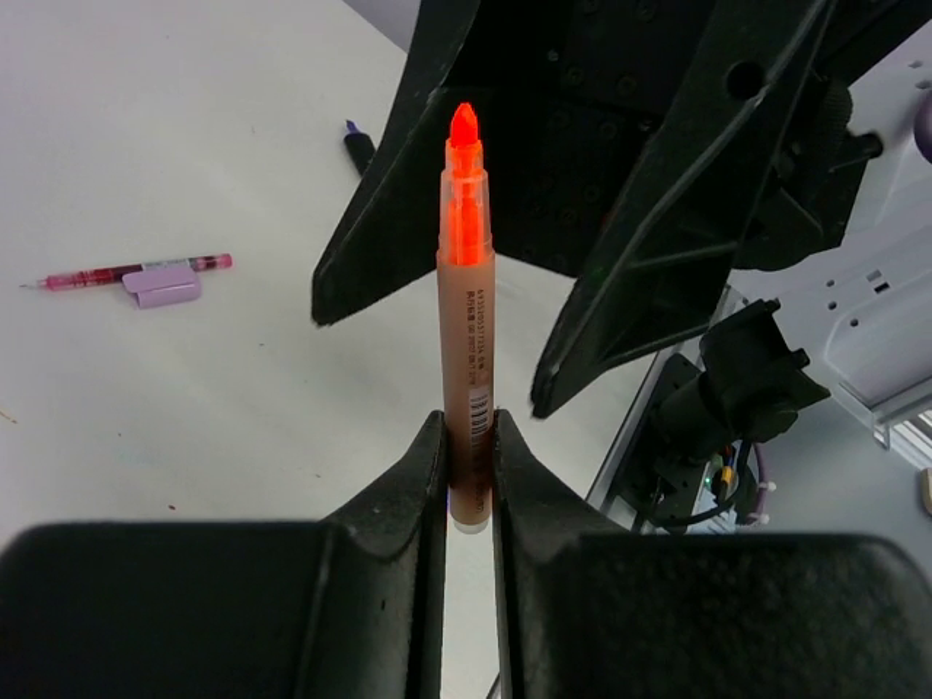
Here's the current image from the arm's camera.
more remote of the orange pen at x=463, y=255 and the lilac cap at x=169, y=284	lilac cap
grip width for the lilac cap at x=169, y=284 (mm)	24
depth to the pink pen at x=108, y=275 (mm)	360
